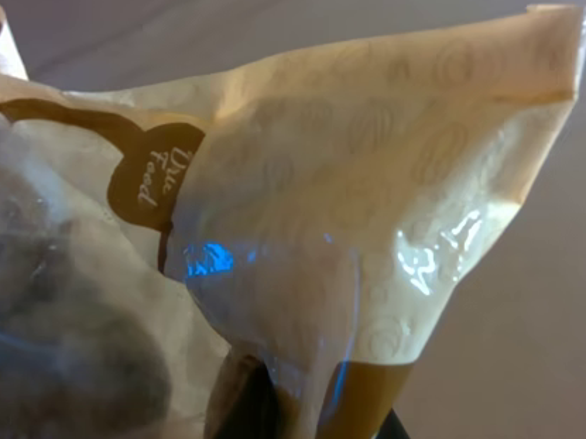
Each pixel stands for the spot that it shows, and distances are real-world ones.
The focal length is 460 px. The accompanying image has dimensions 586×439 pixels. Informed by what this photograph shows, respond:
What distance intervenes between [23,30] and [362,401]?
0.688 ft

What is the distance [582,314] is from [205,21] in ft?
0.964

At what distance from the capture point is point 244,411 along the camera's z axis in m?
0.073

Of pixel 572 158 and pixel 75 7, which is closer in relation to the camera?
pixel 75 7

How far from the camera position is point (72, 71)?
0.207 m

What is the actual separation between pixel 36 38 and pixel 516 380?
0.348m

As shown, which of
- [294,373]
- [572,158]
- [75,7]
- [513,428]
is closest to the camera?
[294,373]

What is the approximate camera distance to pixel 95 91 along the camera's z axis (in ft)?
0.691

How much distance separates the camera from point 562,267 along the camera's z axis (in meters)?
0.279

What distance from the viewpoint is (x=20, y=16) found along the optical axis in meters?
0.196

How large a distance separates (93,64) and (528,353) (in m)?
0.314

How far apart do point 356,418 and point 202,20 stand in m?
0.186

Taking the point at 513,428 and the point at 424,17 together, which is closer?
the point at 424,17

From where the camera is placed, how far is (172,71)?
0.211 m

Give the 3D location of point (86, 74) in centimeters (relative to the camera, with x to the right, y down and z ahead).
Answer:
(-9.1, -6.4, 20.8)

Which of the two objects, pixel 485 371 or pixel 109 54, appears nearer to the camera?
pixel 109 54

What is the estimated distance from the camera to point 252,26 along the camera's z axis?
20.6 cm

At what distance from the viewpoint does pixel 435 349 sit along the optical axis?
11.56 inches

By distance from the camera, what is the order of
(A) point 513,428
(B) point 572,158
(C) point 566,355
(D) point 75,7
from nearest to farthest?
1. (D) point 75,7
2. (B) point 572,158
3. (C) point 566,355
4. (A) point 513,428

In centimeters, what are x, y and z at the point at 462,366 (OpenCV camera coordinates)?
(11.5, 10.0, 30.3)

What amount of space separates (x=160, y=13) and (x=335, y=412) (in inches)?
7.45

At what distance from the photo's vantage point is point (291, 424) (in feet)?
0.240

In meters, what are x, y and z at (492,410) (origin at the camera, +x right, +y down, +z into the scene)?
(0.146, 0.139, 0.323)
